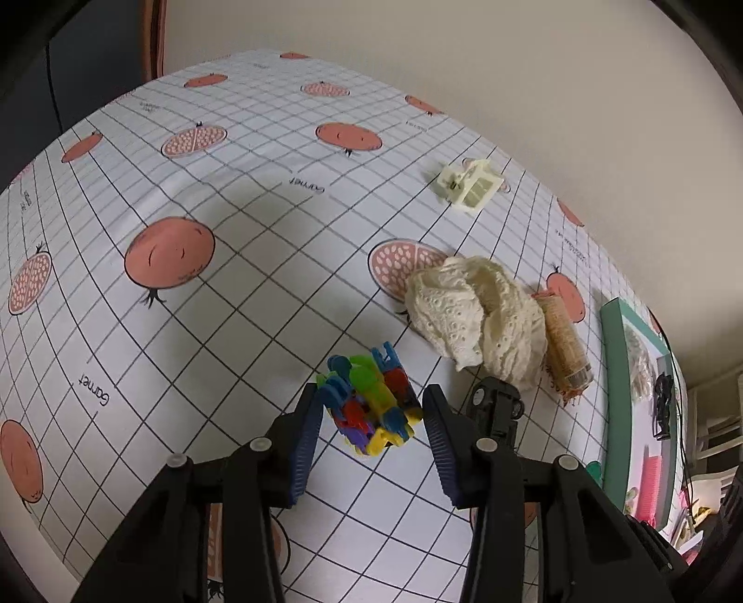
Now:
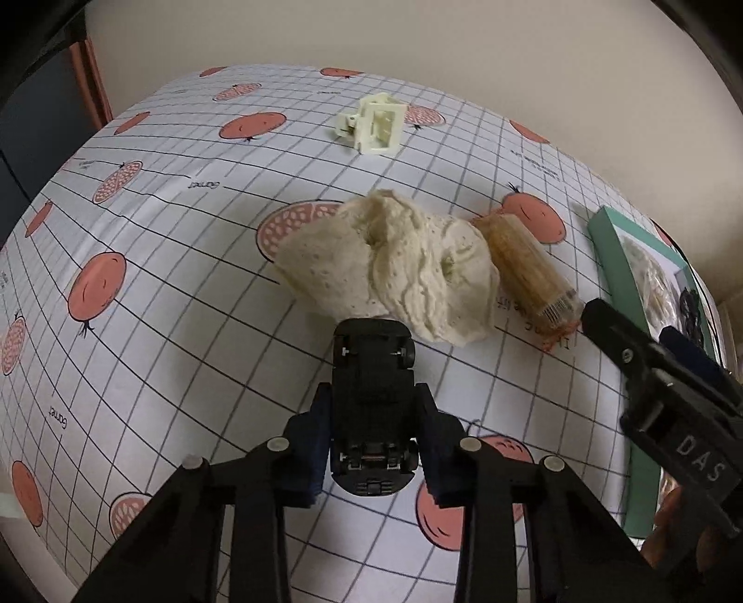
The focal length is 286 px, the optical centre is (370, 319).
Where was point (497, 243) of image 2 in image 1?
[548, 320]
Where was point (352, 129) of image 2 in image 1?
[455, 185]
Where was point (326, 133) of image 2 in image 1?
[421, 174]
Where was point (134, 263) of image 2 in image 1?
[227, 244]
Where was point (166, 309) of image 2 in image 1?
[270, 307]
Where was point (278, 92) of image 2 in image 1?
[369, 107]
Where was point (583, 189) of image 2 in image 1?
[602, 275]
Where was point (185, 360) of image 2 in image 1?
[295, 365]
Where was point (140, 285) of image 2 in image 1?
[236, 271]
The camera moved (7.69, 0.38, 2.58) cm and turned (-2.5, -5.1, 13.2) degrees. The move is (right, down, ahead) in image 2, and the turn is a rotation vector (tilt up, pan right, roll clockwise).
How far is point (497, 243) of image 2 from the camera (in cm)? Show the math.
Same point in image 1: (548, 320)
Lens distortion: too large to triangulate
Depth by eye: about 15.6 cm
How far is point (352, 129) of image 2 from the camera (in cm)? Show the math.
Same point in image 1: (455, 185)
Lens distortion: too large to triangulate
Depth by eye: about 18.5 cm
